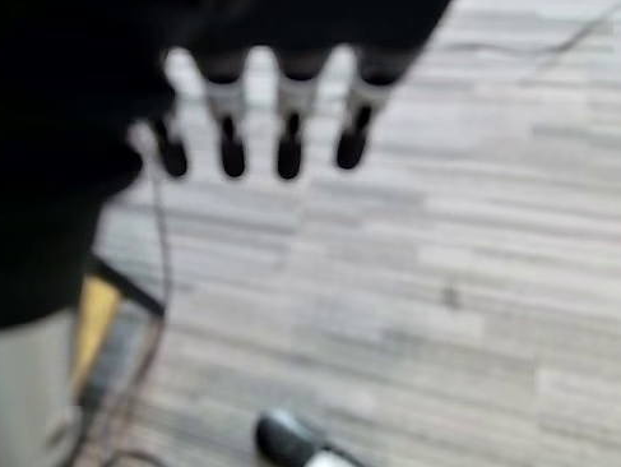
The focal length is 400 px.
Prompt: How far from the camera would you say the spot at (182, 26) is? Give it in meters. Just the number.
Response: 0.060

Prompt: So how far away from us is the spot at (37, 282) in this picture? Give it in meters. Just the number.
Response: 0.069

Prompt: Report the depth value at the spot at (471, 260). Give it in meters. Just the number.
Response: 0.706

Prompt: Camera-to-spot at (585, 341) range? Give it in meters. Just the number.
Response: 0.630

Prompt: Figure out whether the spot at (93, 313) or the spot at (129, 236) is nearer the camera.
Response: spot at (93, 313)

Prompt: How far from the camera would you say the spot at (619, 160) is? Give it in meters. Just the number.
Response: 0.776

